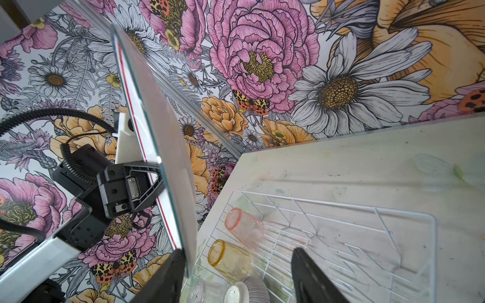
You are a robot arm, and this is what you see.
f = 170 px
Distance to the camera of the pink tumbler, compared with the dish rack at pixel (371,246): farther.
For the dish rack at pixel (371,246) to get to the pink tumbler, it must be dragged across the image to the left.
